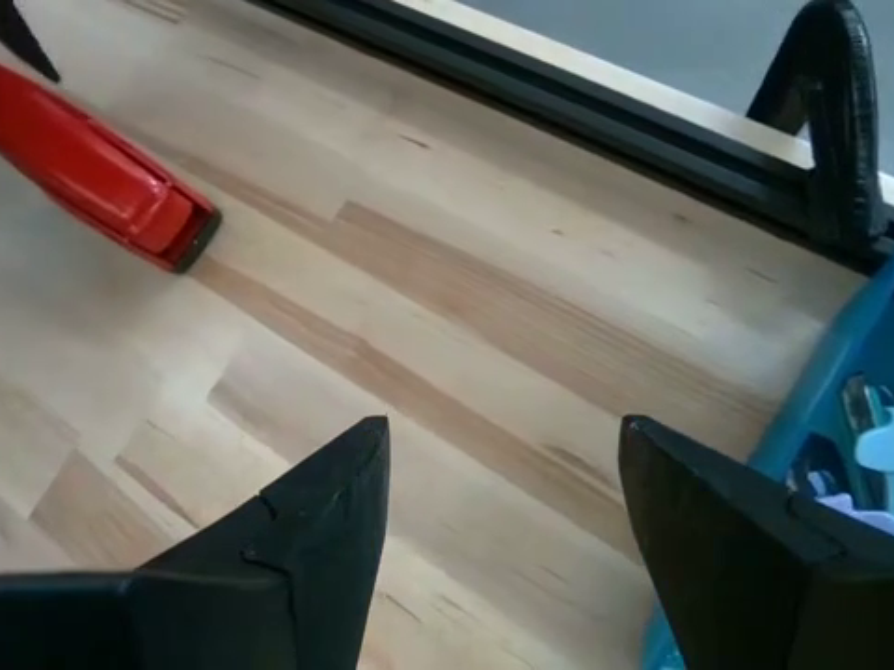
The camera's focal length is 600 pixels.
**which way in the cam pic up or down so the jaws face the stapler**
Up.

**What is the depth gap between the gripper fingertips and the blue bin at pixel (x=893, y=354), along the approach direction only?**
0.111 m.

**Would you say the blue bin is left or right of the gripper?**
Right.

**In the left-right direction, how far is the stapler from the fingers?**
0.185 m to the left.

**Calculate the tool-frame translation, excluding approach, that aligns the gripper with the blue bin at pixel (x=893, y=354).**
0.153 m to the right, then 0.029 m down.

